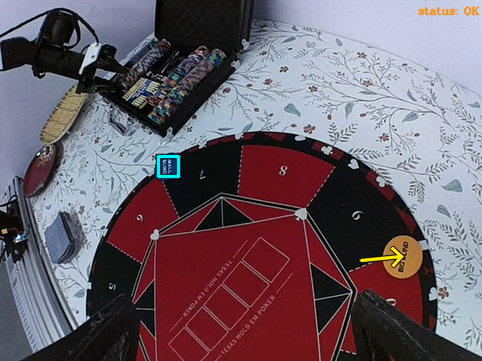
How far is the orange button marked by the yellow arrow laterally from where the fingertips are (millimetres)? right: 176
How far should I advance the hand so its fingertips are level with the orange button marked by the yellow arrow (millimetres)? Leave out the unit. 117
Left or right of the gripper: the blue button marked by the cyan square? left
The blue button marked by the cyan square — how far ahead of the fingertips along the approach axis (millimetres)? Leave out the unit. 303
